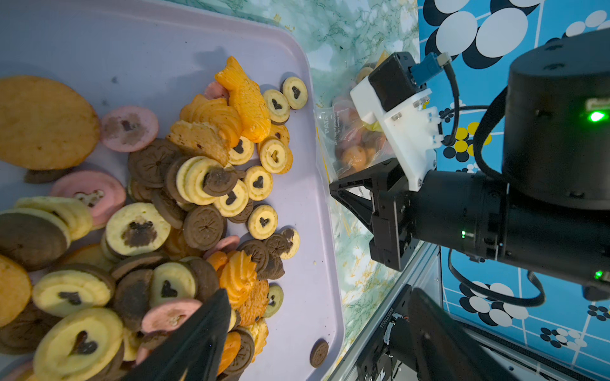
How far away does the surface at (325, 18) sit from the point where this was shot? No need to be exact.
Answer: 26 centimeters
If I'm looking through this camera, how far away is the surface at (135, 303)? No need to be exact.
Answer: 12 centimeters
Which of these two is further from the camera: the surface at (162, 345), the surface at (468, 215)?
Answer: the surface at (468, 215)
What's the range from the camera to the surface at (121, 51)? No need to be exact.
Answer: 14 centimeters
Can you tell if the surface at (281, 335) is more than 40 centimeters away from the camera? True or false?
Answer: false
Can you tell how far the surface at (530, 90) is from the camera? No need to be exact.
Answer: 9 centimeters
